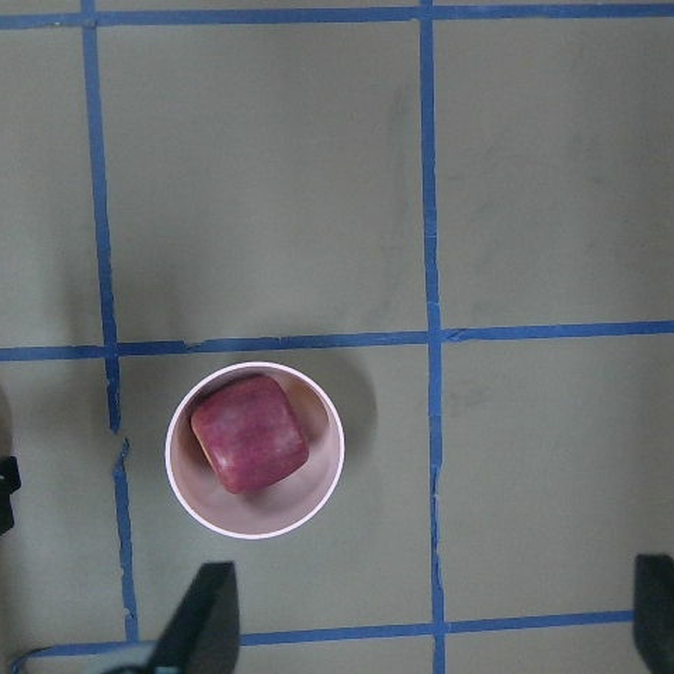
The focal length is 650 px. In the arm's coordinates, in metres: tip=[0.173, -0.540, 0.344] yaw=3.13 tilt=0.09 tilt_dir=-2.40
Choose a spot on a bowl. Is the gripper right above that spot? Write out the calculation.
Bowl: at (313, 496)
Spot straight below the gripper: (375, 394)
Error right in the picture ≈ -0.046 m
Error up in the picture ≈ -0.068 m
Picture right, in the arm's axes = (cos(yaw), sin(yaw)) = (cos(3.13), sin(3.13)) = (-1.000, 0.012)
Picture up, in the arm's axes = (-sin(yaw), cos(yaw)) = (-0.012, -1.000)
Move = error right * picture right + error up * picture up = -0.046 * (-1.000, 0.012) + (-0.068) * (-0.012, -1.000) = (0.047, 0.067) m
Target = tip + move = (0.173, -0.540) + (0.047, 0.067) = (0.220, -0.473) m
Length of the move = sqrt(0.047^2 + 0.067^2) = 0.082 m
Lined up (within 0.02 m)? 0.082 >= 0.02, so no
